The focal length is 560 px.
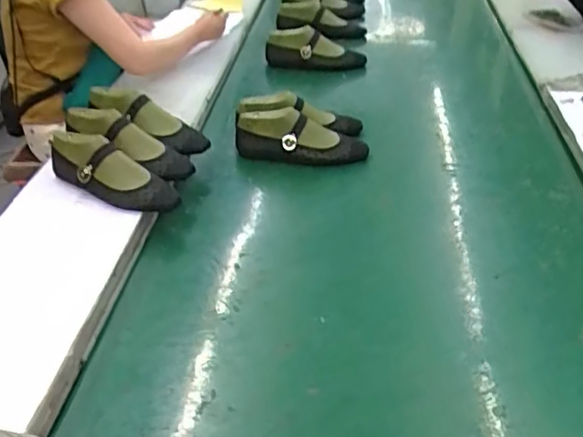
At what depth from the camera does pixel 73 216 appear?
1.112 meters

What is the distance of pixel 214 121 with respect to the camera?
1.463 m

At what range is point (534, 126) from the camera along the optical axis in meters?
1.293

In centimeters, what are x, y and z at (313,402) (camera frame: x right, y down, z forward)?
(3.0, 25.1, 76.3)

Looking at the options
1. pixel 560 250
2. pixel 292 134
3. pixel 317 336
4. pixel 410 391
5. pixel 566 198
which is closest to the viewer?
pixel 410 391

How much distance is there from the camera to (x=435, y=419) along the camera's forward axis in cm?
73.3

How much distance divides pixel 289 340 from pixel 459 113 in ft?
2.847

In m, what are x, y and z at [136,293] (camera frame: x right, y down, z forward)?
(-0.258, 0.125, 0.949)

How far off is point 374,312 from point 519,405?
0.254 metres

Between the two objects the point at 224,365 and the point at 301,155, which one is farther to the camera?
the point at 301,155

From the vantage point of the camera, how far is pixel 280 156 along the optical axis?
123.2 cm

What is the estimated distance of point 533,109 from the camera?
134.7 centimetres

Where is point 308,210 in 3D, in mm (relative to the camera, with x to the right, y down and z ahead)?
(32, -15, 1065)

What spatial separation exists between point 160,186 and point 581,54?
1.171 meters

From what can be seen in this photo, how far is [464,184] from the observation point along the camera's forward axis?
1.184 m

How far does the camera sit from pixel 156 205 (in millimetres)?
1046

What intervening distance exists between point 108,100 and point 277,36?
668 millimetres

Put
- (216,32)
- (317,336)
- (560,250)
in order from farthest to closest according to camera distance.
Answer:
(216,32), (560,250), (317,336)

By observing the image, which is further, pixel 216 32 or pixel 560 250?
pixel 216 32

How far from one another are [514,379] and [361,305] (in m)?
0.256

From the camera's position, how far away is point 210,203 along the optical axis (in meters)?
1.161

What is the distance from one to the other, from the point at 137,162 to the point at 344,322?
0.537 metres

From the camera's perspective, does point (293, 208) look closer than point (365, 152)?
Yes
